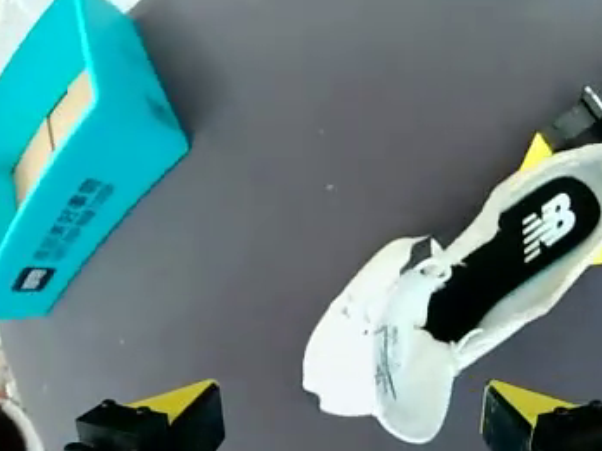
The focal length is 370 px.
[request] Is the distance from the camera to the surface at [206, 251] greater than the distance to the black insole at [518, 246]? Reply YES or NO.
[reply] YES
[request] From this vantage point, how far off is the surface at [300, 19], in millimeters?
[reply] Somewhere near 366 millimeters.
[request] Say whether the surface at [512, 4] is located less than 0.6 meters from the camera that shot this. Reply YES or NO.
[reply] YES
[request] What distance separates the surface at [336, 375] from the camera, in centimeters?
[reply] 24.7 centimeters, roughly.
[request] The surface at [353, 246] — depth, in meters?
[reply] 0.317 meters, roughly.
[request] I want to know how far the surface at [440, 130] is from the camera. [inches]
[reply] Roughly 11.9 inches from the viewpoint.
